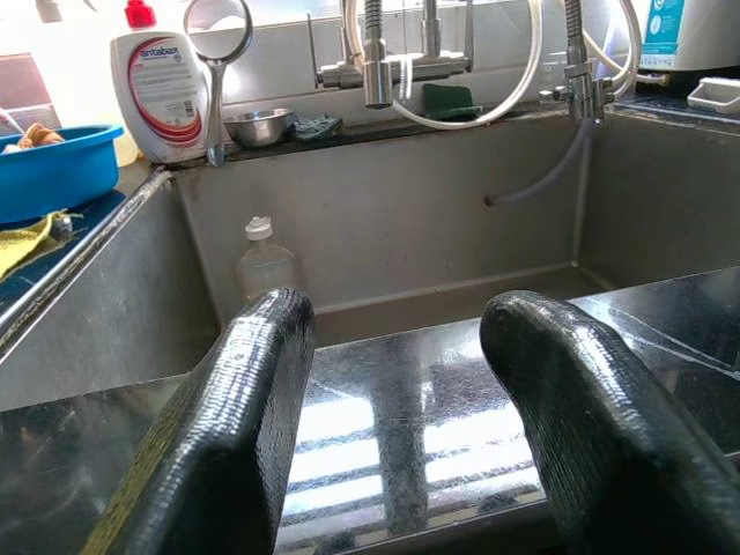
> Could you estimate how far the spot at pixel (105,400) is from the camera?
Close to 0.163 m.
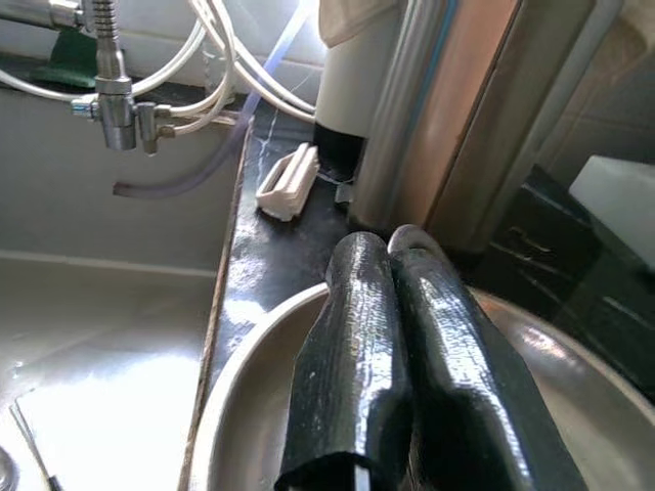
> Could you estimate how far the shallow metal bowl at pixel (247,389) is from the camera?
Close to 0.161 m.
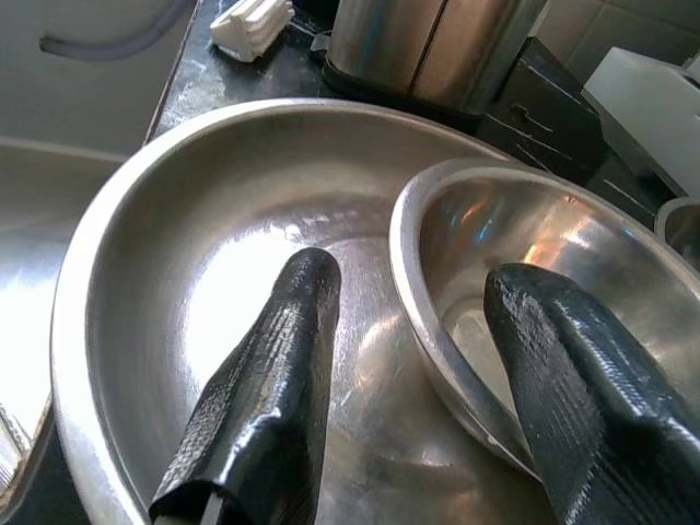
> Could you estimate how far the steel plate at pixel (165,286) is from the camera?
Close to 0.124 m.
